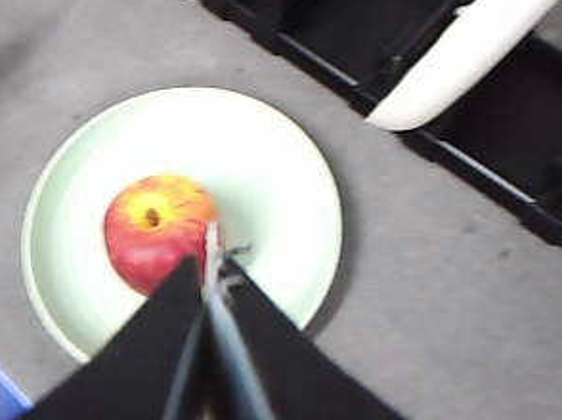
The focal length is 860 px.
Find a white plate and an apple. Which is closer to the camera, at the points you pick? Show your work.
White plate: at (264, 172), depth ≈ 57.4 cm
Apple: at (159, 218), depth ≈ 50.7 cm
Compare the depths: 50.7 < 57.4
Closer: apple
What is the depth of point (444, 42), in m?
0.425
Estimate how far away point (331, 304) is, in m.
0.532
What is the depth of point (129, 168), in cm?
58.5
